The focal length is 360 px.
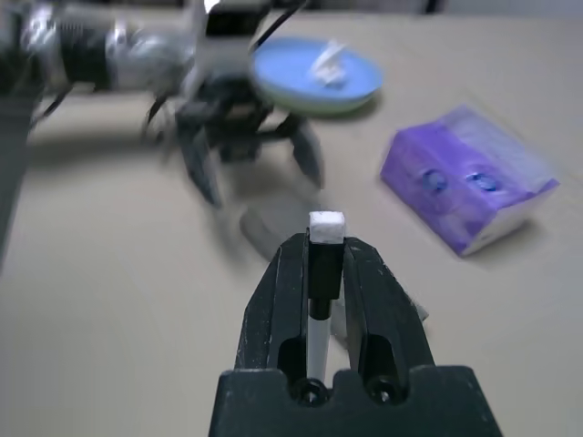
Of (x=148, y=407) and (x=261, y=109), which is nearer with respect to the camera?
(x=148, y=407)

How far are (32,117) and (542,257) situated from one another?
1.763 feet

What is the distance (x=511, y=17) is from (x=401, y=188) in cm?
94.4

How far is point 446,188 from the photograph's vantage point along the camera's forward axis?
311mm

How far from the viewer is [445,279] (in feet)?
0.991

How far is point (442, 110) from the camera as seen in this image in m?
0.522

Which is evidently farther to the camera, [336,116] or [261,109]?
[336,116]

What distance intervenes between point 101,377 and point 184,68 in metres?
0.251

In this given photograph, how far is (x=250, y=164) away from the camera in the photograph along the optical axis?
37.5 centimetres

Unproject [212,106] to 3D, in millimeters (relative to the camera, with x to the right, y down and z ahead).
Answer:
(-54, -81, 263)

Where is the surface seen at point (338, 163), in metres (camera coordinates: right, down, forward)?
(0.057, -0.059, 0.397)

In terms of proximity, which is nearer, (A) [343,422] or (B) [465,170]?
(A) [343,422]

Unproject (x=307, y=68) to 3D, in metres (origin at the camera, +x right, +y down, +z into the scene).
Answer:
(0.031, -0.221, 0.536)

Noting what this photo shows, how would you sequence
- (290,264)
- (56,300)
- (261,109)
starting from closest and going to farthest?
1. (290,264)
2. (56,300)
3. (261,109)

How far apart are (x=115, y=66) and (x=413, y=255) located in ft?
1.004

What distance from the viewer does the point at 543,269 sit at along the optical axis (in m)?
0.324

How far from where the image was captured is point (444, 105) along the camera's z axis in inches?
21.08

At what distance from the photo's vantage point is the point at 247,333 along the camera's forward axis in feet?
0.262

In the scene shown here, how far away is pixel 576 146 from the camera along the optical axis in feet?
1.637

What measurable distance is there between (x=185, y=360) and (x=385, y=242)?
19.3cm

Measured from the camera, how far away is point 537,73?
68.8cm

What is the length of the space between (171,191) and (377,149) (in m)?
0.242

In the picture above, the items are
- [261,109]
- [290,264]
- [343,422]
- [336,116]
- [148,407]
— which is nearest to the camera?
[343,422]
